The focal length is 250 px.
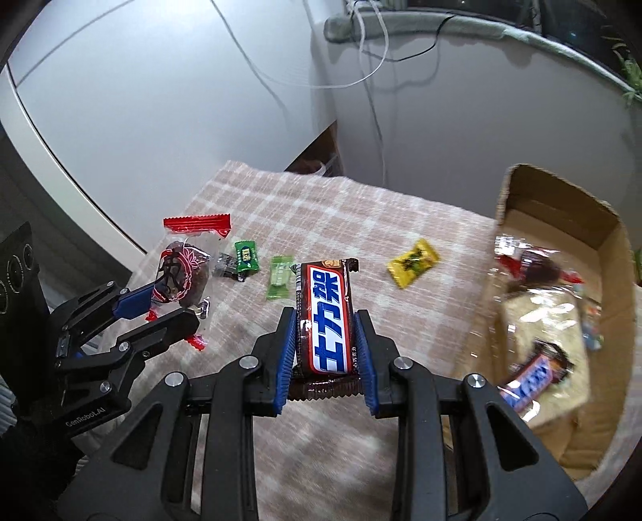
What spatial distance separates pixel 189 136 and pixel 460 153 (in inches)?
24.06

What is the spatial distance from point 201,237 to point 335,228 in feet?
0.486

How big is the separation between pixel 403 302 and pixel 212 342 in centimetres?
18.8

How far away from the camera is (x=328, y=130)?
0.703m

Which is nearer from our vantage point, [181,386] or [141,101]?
[181,386]

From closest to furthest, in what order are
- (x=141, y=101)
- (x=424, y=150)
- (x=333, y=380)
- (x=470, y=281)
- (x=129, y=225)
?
(x=333, y=380) → (x=470, y=281) → (x=141, y=101) → (x=129, y=225) → (x=424, y=150)

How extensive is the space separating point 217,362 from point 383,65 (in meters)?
0.653

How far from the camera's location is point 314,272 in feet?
0.391

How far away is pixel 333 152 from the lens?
30.21 inches

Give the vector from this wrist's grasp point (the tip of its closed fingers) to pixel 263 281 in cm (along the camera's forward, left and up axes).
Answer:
(12.2, 6.2, 0.7)

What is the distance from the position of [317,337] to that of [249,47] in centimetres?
51.7

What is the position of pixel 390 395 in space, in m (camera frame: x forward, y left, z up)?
(0.066, -0.021, -0.044)

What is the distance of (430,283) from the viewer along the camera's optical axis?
0.205m

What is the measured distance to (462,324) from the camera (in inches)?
6.95

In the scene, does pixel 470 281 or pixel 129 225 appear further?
pixel 129 225

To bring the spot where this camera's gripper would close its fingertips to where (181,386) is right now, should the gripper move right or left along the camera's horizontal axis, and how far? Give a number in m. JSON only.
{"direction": "left", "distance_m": 0.045}

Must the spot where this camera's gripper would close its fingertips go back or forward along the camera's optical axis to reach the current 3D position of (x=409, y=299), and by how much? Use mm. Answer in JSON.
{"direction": "forward", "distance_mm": 73}

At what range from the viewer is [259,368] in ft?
0.240

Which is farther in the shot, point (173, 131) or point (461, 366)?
point (173, 131)

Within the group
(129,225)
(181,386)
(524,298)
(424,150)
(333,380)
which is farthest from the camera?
(424,150)

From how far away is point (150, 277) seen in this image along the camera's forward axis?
298 mm

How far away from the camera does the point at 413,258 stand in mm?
212

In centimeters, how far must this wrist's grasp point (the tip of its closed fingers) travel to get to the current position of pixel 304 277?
2.9

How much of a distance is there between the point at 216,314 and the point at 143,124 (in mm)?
302

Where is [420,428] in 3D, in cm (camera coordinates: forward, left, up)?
(4.7, -2.5, -4.4)

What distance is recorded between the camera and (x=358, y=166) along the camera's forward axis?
78.6 centimetres

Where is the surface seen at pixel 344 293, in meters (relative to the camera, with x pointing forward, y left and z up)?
(0.115, -0.011, -0.019)
